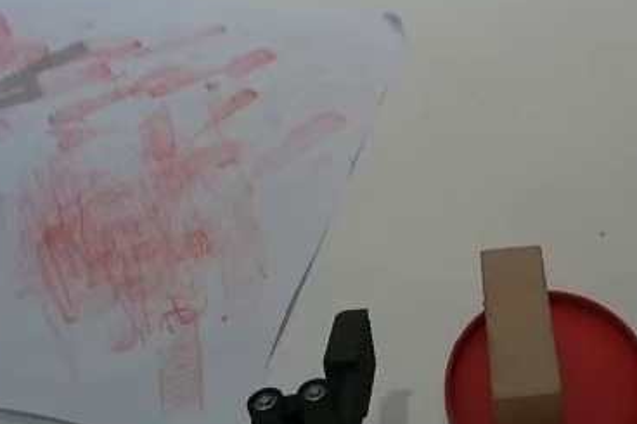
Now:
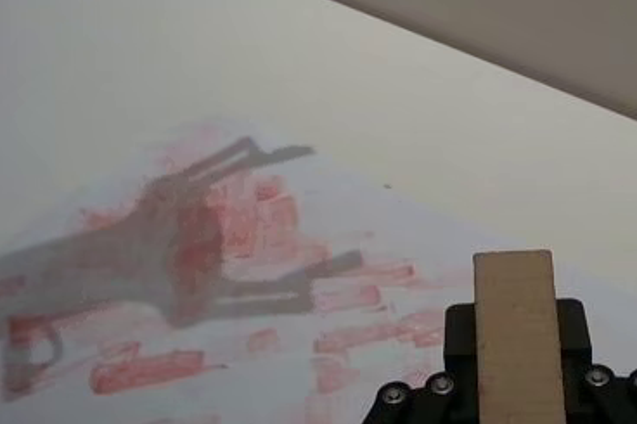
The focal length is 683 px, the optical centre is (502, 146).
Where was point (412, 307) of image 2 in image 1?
[144, 70]
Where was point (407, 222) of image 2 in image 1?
[127, 8]
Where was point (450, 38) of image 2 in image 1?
out of view
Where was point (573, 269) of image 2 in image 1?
[295, 9]
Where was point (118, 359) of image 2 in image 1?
out of view
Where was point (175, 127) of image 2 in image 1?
out of view
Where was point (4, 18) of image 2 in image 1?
out of view
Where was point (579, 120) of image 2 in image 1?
out of view
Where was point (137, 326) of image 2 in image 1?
out of view
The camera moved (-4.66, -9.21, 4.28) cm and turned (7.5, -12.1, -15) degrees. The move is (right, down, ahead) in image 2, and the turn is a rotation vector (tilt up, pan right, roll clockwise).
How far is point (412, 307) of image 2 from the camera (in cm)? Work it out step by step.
Same point in image 1: (144, 70)
Lens distortion: small
Corrected for the turn = (144, 70) rotated by (-7.5, 12.1, 15) degrees = (331, 97)
Disparity in y = 97 − 307 = -210 px
Pixels from centre = 97 − 146 = -49 px
Depth = (focal length × move down − pixels from centre × move ahead) ÷ disparity = (683 × (-9.21) − (-49) × 4.28) ÷ (-210) = (-6290.43 − (-209.72)) ÷ (-210) = -6080.71 ÷ (-210) = 29.0 cm
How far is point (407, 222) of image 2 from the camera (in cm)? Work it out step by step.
Same point in image 1: (127, 8)
Lens distortion: small
Corrected for the turn = (127, 8) rotated by (-7.5, 12.1, 15) degrees = (334, 41)
Disparity in y = 41 − 222 = -181 px
Pixels from centre = 41 − 146 = -105 px
Depth = (focal length × move down − pixels from centre × move ahead) ÷ disparity = (683 × (-9.21) − (-105) × 4.28) ÷ (-181) = (-6290.43 − (-449.4)) ÷ (-181) = -5841.03 ÷ (-181) = 32.3 cm
